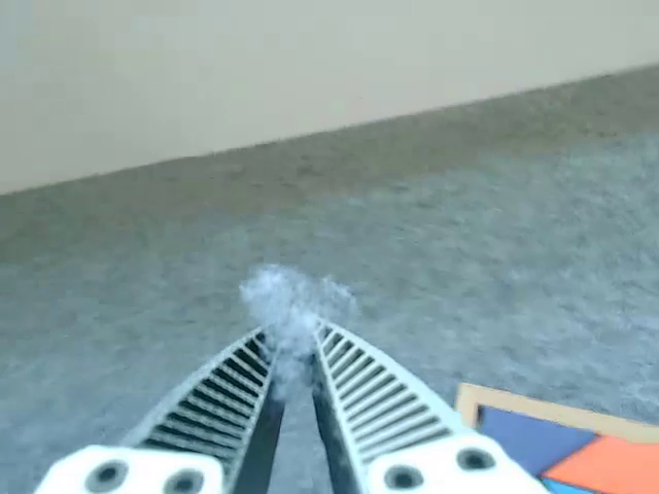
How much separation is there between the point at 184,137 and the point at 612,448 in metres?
0.395

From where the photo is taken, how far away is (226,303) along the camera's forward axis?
0.304 m

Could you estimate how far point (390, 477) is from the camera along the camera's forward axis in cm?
7.3

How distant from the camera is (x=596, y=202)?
1.027ft

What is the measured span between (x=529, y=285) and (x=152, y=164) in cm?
35.2

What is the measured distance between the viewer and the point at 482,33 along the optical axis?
1.314 feet

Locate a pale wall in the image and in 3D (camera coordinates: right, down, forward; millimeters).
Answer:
(310,72), at (-16, -153, 406)

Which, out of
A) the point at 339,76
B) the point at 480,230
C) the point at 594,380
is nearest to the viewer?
the point at 594,380

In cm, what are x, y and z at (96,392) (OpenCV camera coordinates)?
(-13.5, 8.4, 27.1)

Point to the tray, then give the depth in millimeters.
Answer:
(470, 395), 222 millimeters

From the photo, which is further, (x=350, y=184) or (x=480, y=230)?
(x=350, y=184)

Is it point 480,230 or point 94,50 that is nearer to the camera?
point 480,230

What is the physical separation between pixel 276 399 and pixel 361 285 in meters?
0.191

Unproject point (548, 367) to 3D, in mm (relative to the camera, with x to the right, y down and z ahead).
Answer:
(110, 60, 235)

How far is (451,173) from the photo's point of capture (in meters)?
0.364

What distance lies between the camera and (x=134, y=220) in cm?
39.2

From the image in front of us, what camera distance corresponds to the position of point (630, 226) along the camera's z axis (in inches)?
11.49

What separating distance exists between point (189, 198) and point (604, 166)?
32.7 cm

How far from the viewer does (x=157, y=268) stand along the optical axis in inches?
13.48
